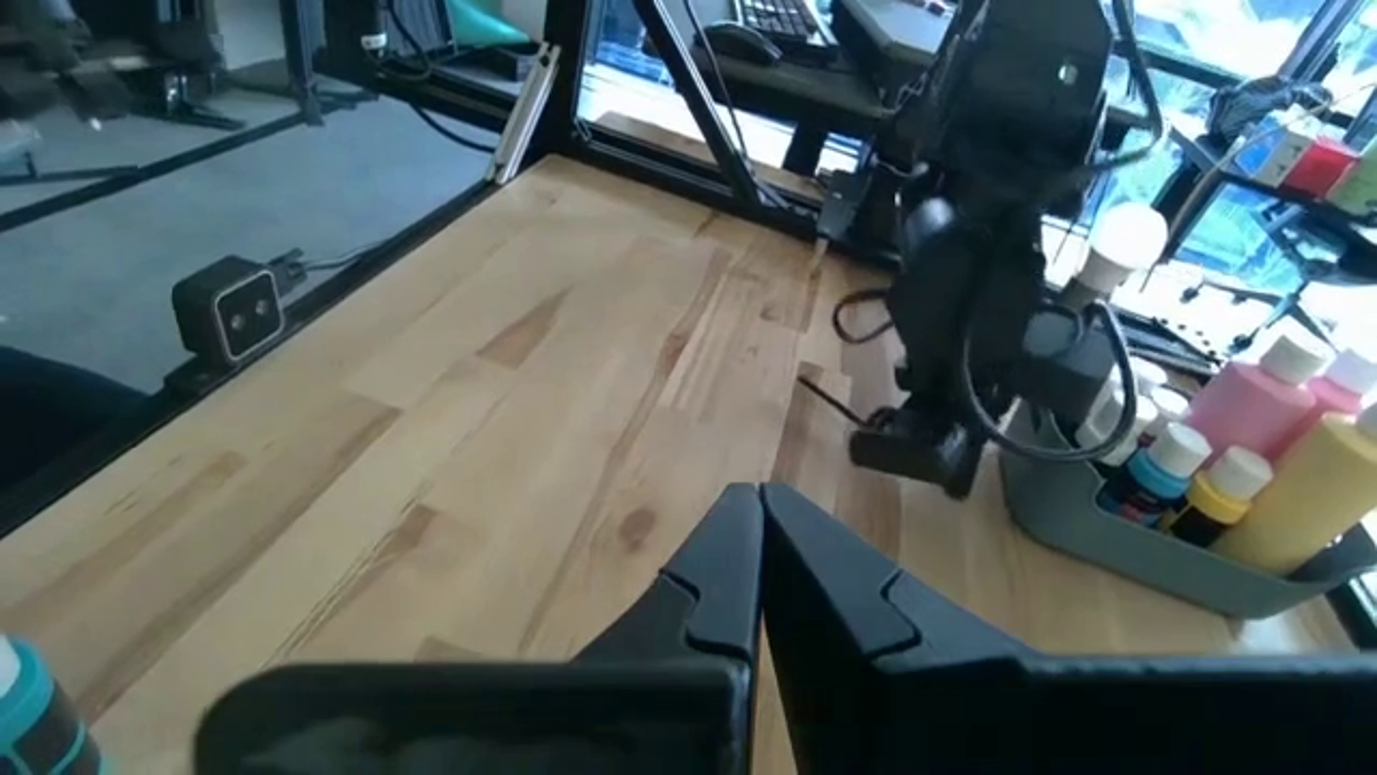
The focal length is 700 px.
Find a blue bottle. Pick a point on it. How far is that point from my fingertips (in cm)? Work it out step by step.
Where the fingertips would meet: pixel (770, 507), depth ≈ 10.9 cm
Blue bottle: pixel (1145, 487), depth ≈ 43.0 cm
Ahead = object depth - fingertip depth = 43.0 - 10.9 = 32.1 cm
Right of the fingertips ≈ 26.4 cm
Down from the fingertips ≈ 4.3 cm
Total distance = sqrt(ahead^2 + right^2 + down^2) = sqrt(32.1^2 + 26.4^2 + 4.3^2) = 41.8 cm
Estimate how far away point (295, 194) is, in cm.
203.6
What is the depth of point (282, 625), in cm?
30.0
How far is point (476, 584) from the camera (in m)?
0.339
